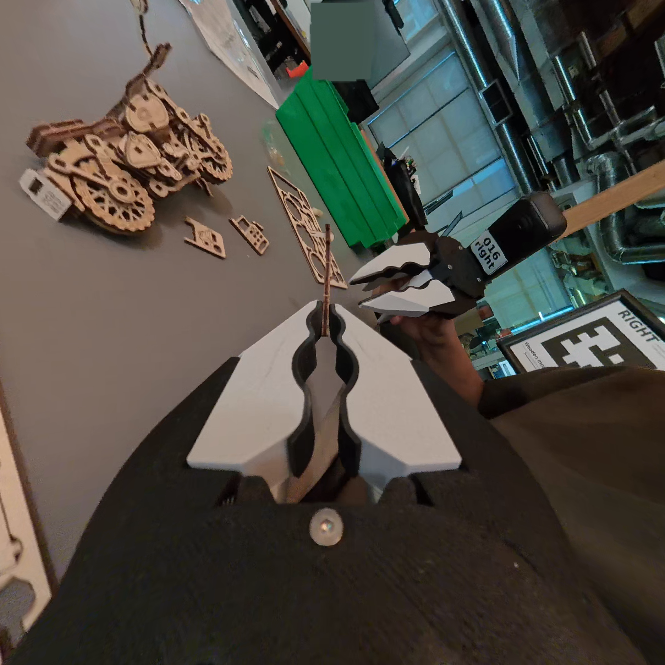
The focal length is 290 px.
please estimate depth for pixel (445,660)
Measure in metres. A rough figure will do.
0.04
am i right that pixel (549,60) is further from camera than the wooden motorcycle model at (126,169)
Yes.
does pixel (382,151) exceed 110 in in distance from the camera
No.
